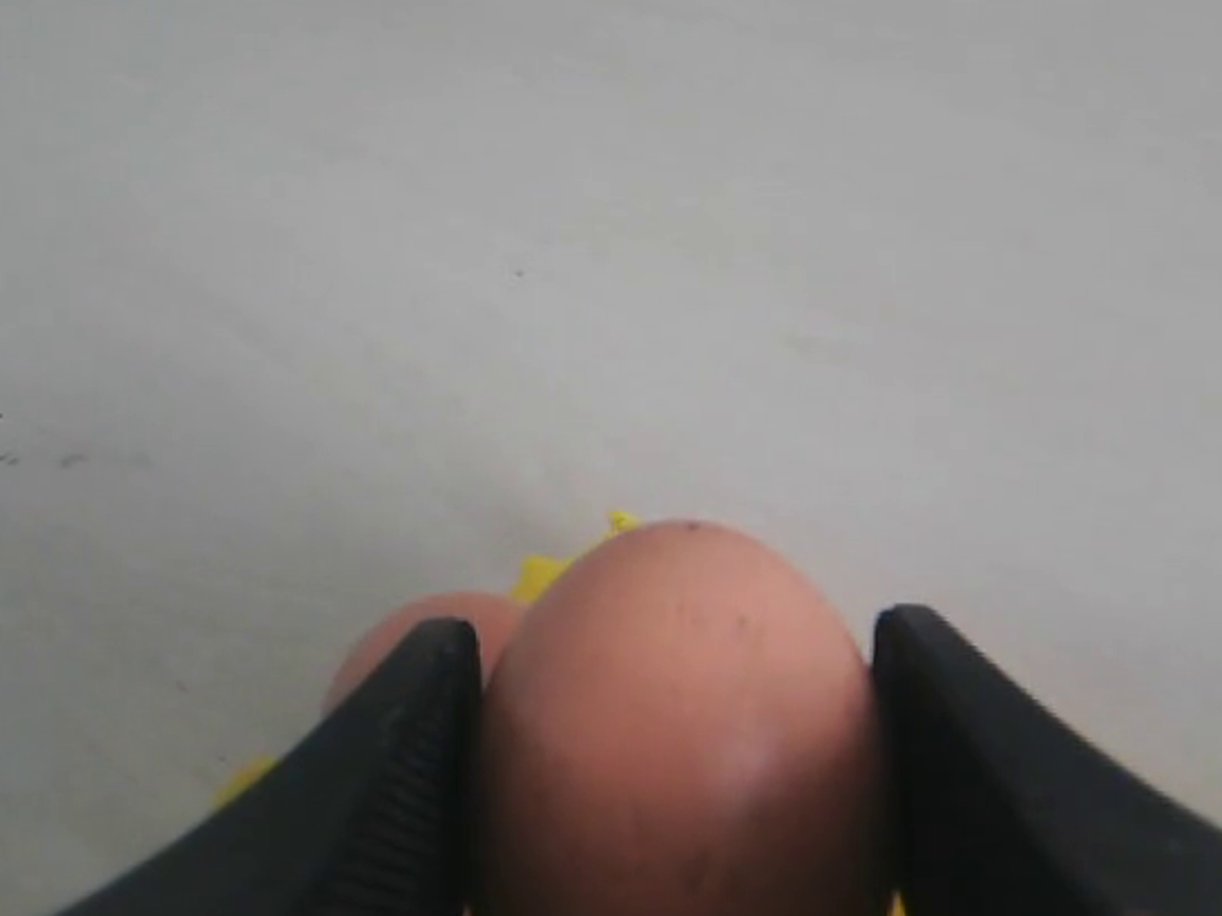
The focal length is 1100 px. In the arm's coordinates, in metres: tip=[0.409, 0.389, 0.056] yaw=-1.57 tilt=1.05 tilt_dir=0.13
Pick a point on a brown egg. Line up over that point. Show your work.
Brown egg: pixel (682, 756)
Going straight down, the gripper lands at: (674, 696)
Error right in the picture ≈ 0.005 m
Error up in the picture ≈ -0.015 m
Picture right, in the arm's axes = (cos(yaw), sin(yaw)) = (cos(-1.57), sin(-1.57)) = (0.001, -1.000)
Picture up, in the arm's axes = (-sin(yaw), cos(yaw)) = (1.000, 0.001)
Move = error right · picture right + error up · picture up = 0.005 · (0.001, -1.000) + (-0.015) · (1.000, 0.001) = (-0.015, -0.005) m
Target = tip + move = (0.409, 0.389) + (-0.015, -0.005) = (0.394, 0.384) m
Distance to move = √((-0.015)² + (-0.005)²) = 0.016 m
Lined up before the move (within 0.02 m)? 0.016 < 0.02, so yes
